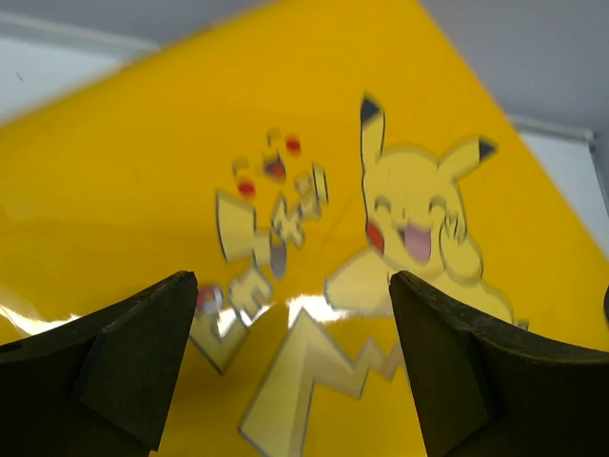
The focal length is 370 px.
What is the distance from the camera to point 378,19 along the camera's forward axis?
0.910 ft

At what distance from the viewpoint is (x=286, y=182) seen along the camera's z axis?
213 millimetres

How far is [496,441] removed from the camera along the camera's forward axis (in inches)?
2.82

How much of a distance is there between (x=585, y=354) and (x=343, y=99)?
8.32 inches

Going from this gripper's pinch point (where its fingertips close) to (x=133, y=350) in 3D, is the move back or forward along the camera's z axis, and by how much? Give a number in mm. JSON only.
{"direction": "back", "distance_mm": 51}

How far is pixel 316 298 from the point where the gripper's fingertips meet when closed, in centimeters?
5.5

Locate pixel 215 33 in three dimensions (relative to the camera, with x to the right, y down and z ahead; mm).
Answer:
(-54, -119, 223)

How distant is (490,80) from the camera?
1.942 ft

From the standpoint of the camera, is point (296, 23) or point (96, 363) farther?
point (296, 23)

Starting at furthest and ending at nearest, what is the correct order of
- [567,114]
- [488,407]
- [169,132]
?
[567,114] > [169,132] > [488,407]

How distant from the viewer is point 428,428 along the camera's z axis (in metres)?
0.108

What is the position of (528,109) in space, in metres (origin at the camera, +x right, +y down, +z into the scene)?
(0.408, -0.222, 0.672)

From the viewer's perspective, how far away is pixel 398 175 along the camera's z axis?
0.243 m

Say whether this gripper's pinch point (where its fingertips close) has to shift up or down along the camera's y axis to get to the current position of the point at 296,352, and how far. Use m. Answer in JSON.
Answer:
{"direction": "down", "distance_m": 0.045}

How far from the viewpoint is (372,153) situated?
240 mm

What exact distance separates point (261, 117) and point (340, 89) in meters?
0.062

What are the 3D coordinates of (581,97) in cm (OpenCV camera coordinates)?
(49.2, -23.6, 65.4)

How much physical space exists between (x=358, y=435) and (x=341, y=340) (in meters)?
0.047

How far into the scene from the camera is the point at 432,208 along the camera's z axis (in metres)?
0.245

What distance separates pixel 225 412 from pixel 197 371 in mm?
23

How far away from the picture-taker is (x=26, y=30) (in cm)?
40.7

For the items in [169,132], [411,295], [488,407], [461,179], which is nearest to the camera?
[488,407]

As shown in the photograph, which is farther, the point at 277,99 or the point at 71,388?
the point at 277,99

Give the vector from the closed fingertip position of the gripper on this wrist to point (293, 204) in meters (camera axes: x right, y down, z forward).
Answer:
(-0.001, -0.031, 0.061)

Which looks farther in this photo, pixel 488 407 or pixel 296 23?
pixel 296 23

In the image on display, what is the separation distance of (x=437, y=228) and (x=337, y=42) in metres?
0.145

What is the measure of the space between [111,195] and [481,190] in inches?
9.30
